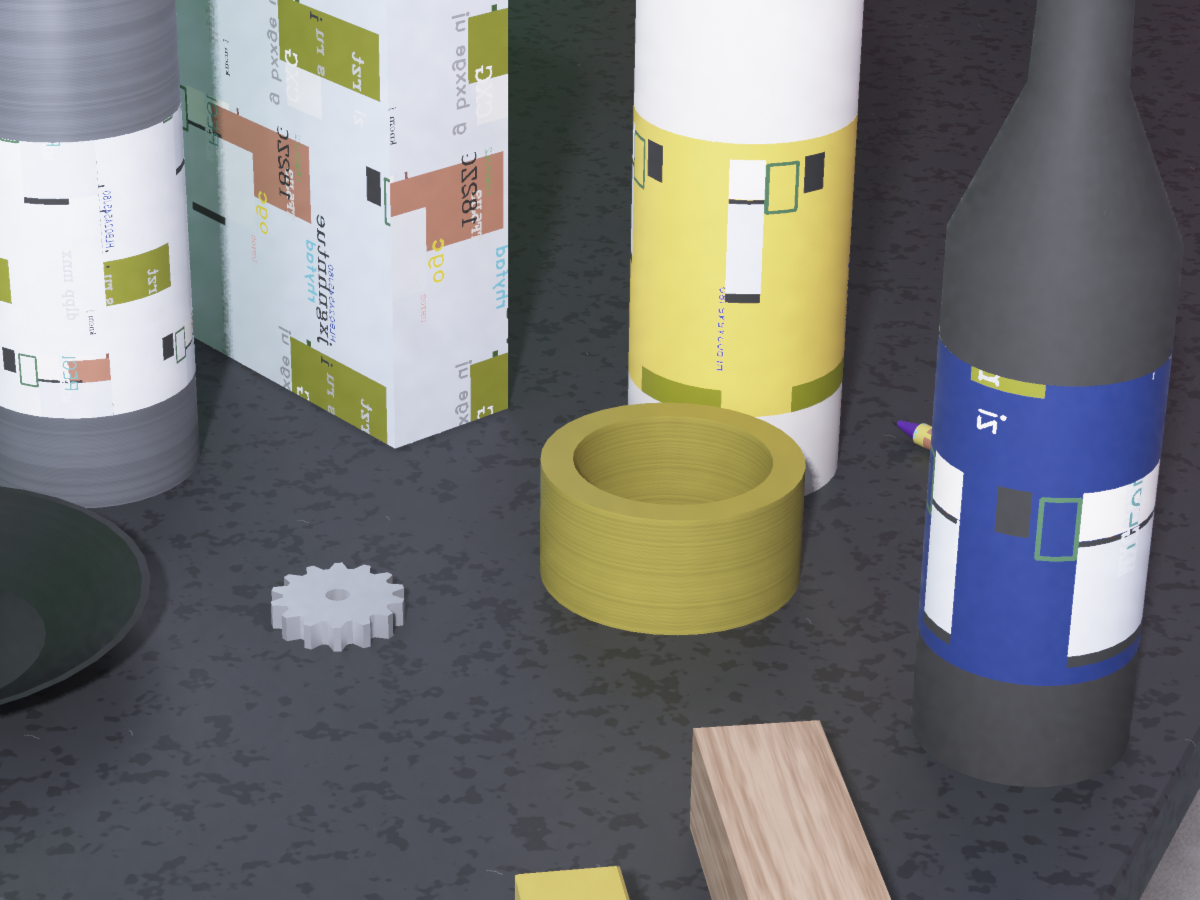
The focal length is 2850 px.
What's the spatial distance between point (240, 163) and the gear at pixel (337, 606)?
25.2 cm
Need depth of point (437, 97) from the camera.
114.3 cm
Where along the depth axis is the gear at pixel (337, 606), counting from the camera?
105.4 cm
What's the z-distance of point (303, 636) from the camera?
105.1 cm
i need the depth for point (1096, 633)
94.7 cm
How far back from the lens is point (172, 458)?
115.5 cm
